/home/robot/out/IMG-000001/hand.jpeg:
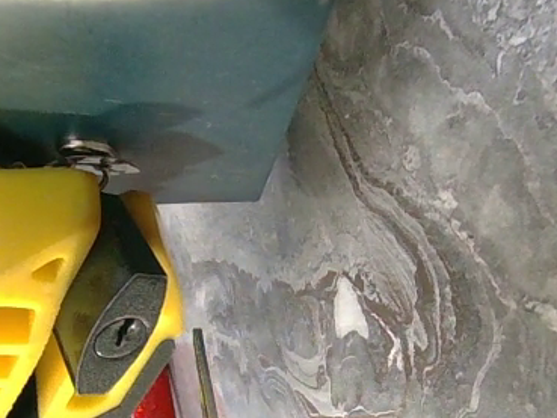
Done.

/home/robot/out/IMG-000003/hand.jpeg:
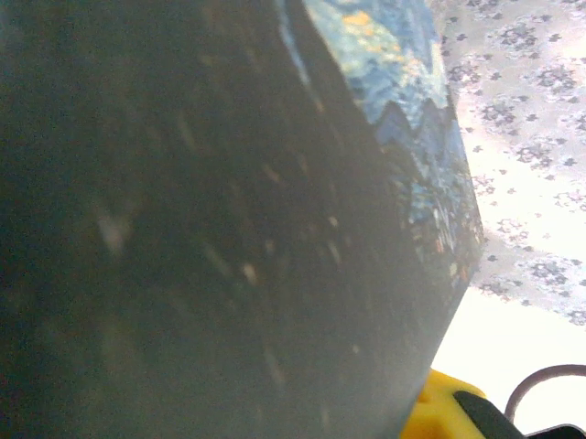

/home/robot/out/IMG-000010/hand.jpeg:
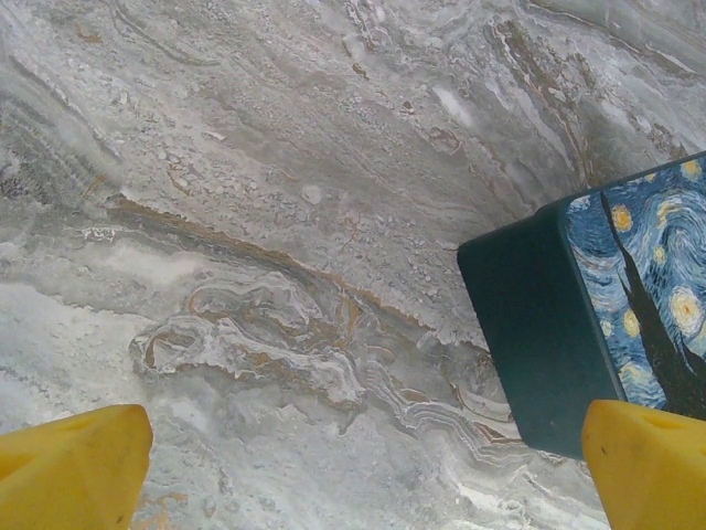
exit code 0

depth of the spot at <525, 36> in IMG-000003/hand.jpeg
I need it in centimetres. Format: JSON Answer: {"result_cm": 54.6}
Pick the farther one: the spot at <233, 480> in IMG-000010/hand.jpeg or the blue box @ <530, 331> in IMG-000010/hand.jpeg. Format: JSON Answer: {"result": "blue box @ <530, 331> in IMG-000010/hand.jpeg"}
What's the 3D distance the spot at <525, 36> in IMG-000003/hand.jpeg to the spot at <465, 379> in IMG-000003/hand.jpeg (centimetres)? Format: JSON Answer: {"result_cm": 57.7}
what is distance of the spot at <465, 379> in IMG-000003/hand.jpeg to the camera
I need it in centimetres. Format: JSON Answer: {"result_cm": 63.7}
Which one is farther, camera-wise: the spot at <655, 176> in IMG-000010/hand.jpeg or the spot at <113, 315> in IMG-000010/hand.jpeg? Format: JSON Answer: {"result": "spot at <655, 176> in IMG-000010/hand.jpeg"}
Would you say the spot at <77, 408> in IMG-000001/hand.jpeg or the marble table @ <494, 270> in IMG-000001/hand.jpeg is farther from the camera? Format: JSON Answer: {"result": "spot at <77, 408> in IMG-000001/hand.jpeg"}
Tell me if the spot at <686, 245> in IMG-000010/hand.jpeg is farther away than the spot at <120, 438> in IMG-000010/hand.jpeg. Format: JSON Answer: {"result": true}
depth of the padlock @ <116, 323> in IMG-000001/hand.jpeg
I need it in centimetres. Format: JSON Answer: {"result_cm": 10.9}
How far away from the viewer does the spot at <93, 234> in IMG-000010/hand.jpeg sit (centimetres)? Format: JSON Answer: {"result_cm": 17.8}
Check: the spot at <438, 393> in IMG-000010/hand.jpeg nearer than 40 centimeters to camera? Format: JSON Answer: {"result": true}
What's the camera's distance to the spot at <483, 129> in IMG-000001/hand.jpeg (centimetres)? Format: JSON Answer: {"result_cm": 11.0}
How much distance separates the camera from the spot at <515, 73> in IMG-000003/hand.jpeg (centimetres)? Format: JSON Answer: {"result_cm": 55.7}
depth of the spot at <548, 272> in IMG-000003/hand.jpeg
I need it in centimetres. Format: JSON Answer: {"result_cm": 56.2}
